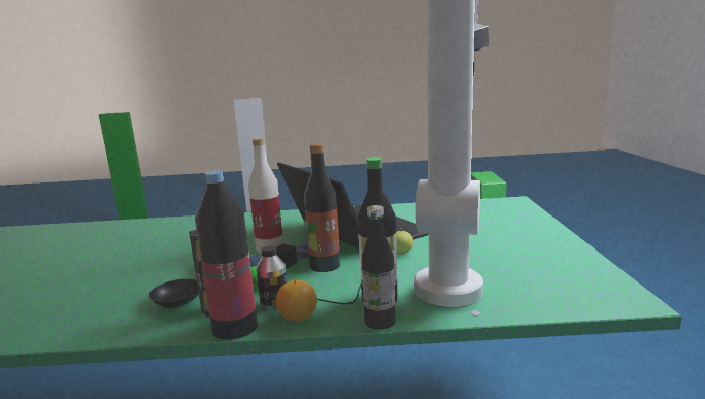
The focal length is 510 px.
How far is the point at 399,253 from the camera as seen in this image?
1276mm

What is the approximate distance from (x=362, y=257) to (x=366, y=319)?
12.5 cm

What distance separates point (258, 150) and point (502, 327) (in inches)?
28.28

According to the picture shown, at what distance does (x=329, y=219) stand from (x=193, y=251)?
0.320m

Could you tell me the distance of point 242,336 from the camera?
3.091ft

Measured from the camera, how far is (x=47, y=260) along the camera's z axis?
4.485ft

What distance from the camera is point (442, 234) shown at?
1.001 m

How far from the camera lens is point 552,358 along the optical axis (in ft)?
6.683

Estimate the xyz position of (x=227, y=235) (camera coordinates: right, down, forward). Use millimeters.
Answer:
(-221, 64, 883)

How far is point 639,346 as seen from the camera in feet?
6.840

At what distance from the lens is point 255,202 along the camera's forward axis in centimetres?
130.1

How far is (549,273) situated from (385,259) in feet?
1.475

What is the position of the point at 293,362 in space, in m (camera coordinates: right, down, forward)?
(-0.248, 0.680, 2.089)

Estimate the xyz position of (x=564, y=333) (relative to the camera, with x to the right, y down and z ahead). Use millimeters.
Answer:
(396, 251, 948)

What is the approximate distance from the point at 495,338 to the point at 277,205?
2.116 feet

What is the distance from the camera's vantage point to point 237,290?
916 mm

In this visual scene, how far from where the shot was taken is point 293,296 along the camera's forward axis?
95.7 cm

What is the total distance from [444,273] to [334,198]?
31.5 cm
